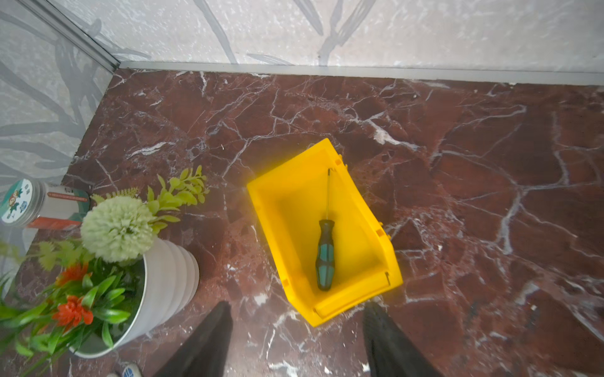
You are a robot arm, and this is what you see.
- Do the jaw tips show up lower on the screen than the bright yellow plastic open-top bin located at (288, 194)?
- Yes.
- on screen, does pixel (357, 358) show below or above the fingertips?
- Below.
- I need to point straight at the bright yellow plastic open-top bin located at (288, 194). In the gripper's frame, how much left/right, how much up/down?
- Left: 0.016 m; down: 0.070 m.
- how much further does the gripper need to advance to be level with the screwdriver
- 0.143 m.
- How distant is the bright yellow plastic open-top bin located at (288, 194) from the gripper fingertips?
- 0.248 m.
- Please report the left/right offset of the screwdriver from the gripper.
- Right: 0.034 m.
